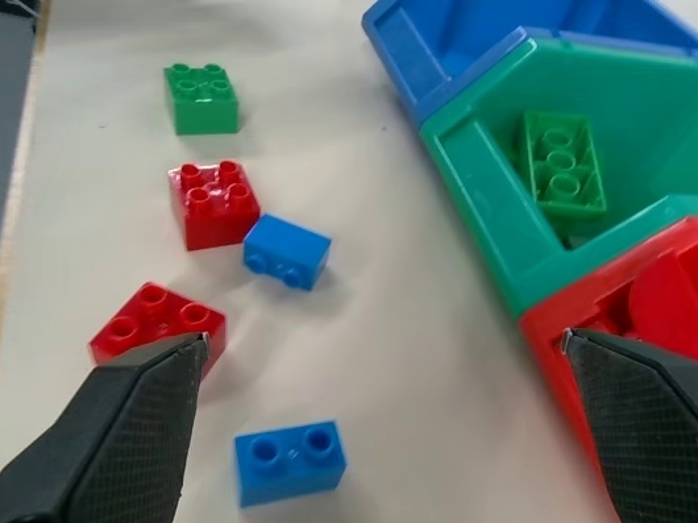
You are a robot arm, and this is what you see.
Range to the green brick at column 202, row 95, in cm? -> 26.5 centimeters
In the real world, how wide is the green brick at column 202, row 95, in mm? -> 33 millimeters
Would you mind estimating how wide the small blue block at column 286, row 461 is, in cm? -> 2.2 centimeters
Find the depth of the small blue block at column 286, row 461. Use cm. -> 16.1 centimeters
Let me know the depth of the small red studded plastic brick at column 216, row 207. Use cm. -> 22.2 centimeters
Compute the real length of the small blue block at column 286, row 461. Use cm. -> 3.3 centimeters
